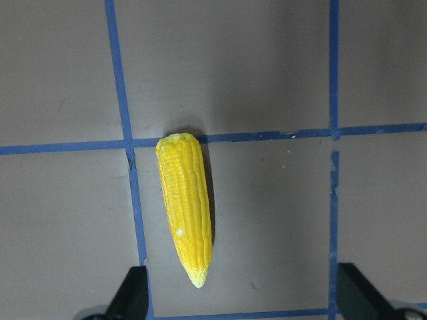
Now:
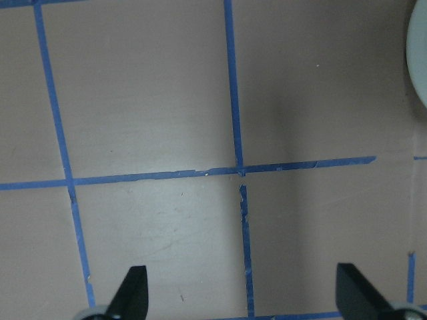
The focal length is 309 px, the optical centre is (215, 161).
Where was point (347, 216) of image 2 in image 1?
out of view
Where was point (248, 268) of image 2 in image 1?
[333, 251]
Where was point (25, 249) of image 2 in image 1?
[70, 224]
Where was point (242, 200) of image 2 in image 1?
[333, 168]
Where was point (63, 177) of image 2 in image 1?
[121, 137]
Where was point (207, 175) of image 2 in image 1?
[294, 137]
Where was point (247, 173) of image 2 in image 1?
[341, 136]
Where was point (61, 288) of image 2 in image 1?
[111, 272]
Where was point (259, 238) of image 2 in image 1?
[349, 215]
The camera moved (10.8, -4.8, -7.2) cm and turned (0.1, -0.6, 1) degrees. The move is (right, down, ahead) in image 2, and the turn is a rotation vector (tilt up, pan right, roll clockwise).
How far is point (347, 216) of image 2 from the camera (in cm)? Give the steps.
In image 1: out of view, so can't triangulate
Estimated depth ≈ 44.5 cm
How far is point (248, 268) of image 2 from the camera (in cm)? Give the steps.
In image 1: (333, 251)
Lens distortion: small
With the camera's turn undone = (333, 251) rotated by (-0.1, 0.6, -1) degrees = (338, 250)
Disparity in x = 338 − 248 = 90 px
Pixels from centre = 338 − 215 = 123 px
Depth = (focal length × move right − pixels from centre × move ahead) / disparity = (309 × 10.8 − 123 × (-7.2)) / 90 = (3337.2 − (-885.6)) / 90 = 4222.8 / 90 = 46.9 cm
